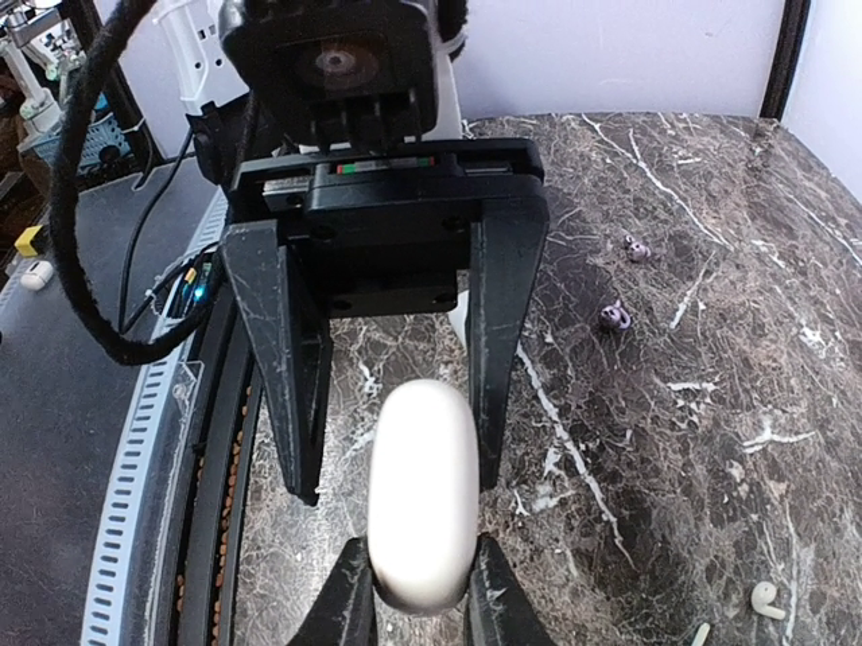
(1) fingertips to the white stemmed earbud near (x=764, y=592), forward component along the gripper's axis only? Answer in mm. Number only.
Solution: 38
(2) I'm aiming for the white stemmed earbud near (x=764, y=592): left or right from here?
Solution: right
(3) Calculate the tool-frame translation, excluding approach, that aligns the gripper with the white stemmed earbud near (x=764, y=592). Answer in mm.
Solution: right by 202, then down by 134
